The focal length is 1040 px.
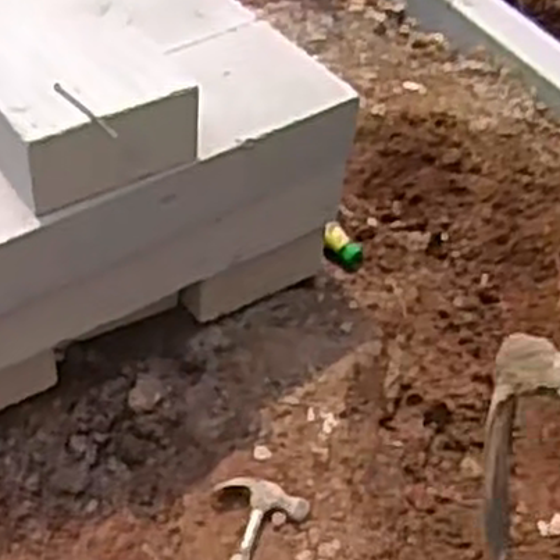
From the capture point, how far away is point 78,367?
1386 mm

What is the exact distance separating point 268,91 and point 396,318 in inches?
16.80

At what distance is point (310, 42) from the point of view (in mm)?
1963

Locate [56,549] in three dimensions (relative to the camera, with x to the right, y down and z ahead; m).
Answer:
(-0.269, 0.324, 1.229)

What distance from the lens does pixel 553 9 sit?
2524 mm

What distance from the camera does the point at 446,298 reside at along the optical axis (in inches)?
65.60

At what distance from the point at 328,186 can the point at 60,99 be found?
0.440m

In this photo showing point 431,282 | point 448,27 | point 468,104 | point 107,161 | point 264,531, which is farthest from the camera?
point 448,27

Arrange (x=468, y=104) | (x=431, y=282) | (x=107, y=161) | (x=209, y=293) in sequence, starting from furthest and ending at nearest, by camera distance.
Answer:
(x=468, y=104) > (x=431, y=282) > (x=209, y=293) > (x=107, y=161)

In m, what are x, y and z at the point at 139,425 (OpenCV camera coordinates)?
(-0.184, 0.192, 1.355)

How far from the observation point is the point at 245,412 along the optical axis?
1.380m

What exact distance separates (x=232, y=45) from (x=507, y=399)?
0.583 m

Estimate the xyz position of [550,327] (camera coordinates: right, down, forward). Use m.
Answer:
(0.424, 0.075, 1.666)

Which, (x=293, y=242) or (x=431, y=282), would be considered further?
(x=431, y=282)

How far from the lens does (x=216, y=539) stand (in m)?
1.275

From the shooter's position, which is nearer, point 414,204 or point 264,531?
point 264,531

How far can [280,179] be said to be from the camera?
1329mm

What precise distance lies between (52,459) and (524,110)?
114.1cm

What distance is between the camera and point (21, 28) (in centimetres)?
116.8

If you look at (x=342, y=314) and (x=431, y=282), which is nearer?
(x=342, y=314)

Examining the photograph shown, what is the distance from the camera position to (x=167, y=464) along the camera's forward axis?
1.326 meters

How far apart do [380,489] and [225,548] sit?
25.8 cm

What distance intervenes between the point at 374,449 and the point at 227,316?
276 millimetres
